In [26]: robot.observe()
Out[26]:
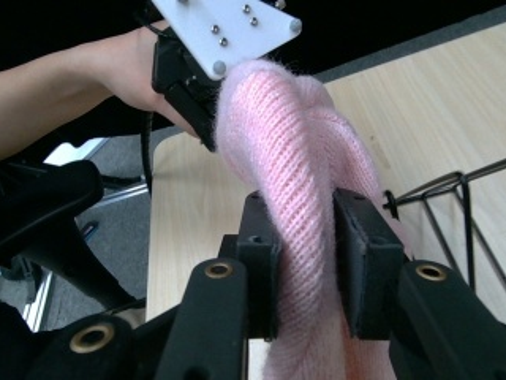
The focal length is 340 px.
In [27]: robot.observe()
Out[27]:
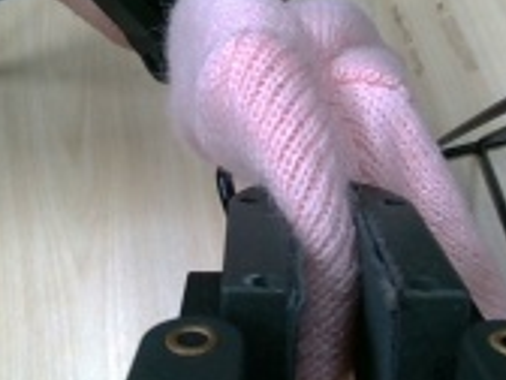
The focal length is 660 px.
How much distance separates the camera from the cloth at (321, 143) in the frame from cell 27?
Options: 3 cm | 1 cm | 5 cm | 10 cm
10 cm
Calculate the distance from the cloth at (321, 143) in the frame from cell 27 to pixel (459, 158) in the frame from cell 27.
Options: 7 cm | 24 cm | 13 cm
24 cm
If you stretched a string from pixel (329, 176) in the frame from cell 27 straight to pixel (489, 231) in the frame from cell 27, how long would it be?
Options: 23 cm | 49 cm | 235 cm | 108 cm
23 cm
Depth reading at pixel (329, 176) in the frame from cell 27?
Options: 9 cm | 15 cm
9 cm
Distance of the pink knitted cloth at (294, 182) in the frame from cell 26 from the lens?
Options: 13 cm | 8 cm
8 cm
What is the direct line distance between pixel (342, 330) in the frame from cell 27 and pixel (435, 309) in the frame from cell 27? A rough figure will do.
2 cm
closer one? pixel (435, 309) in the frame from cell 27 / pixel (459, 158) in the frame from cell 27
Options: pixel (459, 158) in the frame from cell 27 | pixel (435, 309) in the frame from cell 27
pixel (435, 309) in the frame from cell 27
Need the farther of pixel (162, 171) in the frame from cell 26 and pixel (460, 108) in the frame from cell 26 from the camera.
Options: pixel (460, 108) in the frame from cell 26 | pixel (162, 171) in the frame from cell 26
pixel (162, 171) in the frame from cell 26
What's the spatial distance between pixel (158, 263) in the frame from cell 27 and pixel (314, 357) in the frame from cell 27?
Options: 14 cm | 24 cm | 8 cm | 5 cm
24 cm
